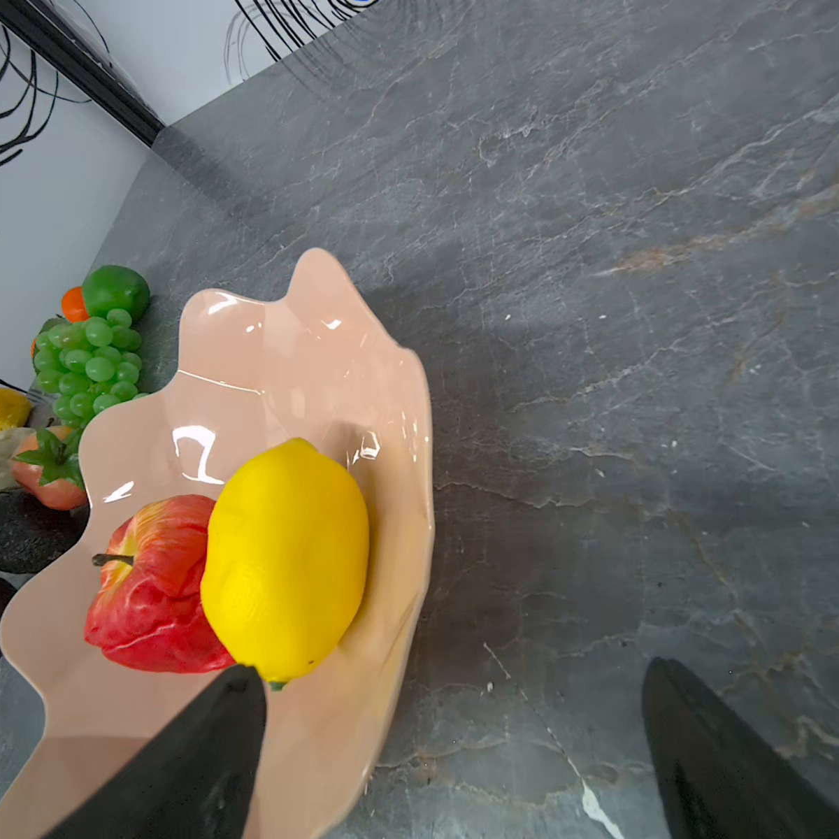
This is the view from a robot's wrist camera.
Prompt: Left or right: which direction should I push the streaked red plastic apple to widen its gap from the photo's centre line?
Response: left

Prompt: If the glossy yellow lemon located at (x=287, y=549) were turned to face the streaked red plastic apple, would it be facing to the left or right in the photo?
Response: left

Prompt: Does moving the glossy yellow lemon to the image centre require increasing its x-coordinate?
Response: yes

